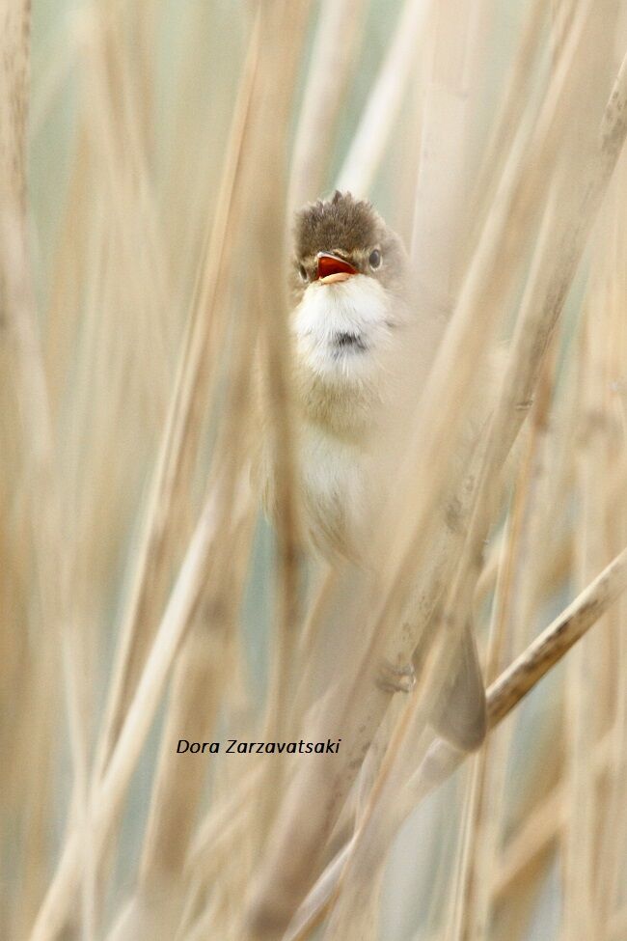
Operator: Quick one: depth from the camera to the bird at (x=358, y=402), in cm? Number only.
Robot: 27.2
